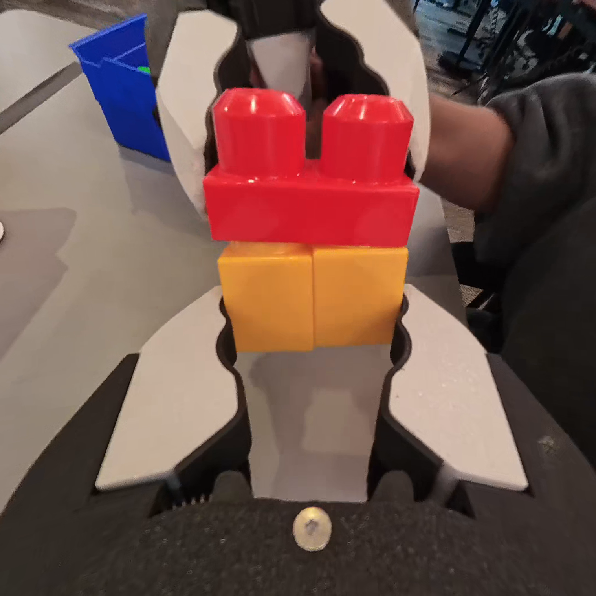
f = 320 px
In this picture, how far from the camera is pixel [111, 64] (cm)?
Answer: 34.3cm
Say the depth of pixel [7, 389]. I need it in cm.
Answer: 24.6cm
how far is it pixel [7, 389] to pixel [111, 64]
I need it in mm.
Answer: 318mm
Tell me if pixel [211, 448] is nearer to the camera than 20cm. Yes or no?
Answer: yes
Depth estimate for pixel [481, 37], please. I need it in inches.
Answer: 143.9in
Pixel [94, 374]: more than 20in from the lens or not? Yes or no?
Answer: no
